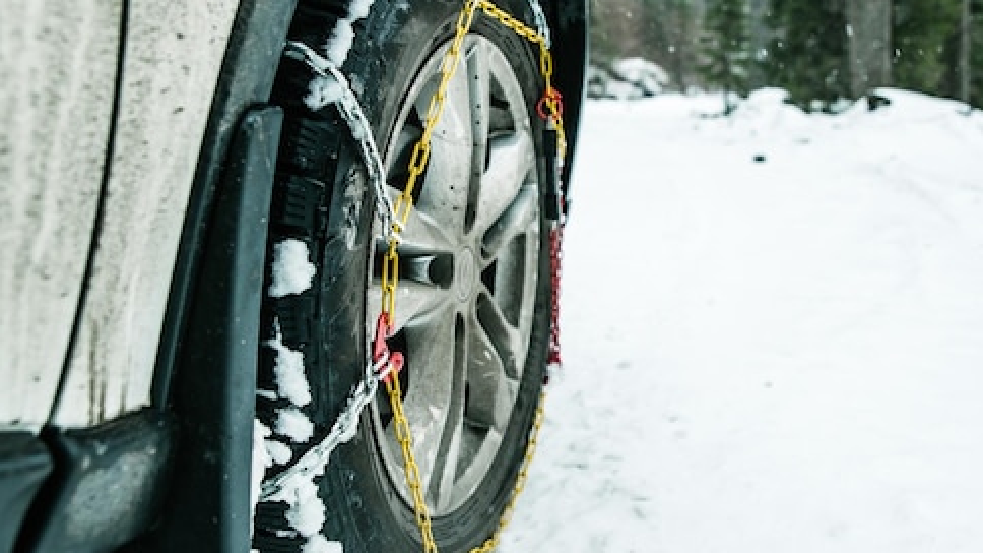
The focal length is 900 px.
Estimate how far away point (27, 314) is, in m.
0.483
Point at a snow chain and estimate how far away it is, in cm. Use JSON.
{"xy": [392, 230], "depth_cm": 77.9}
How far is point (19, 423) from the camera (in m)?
0.483
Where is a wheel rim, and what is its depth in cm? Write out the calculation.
Position in the image: (462, 273)
Endpoints: (445, 513), (482, 37)
Apparent span = √((482 - 445)² + (513 - 37)²) = 477 px
Physical span ≈ 51.7 cm
Distance = focal length × physical span / apparent span = 900 × 51.7 / 477 = 97.5 cm
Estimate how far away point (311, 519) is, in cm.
68.7
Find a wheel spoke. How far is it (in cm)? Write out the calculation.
Position in the image: (433, 393)
Endpoints: (429, 484), (435, 322)
Apparent span = √((435 - 429)² + (484 - 322)²) = 162 px
Physical span ≈ 16.7 cm
Distance = focal length × physical span / apparent span = 900 × 16.7 / 162 = 92.8 cm
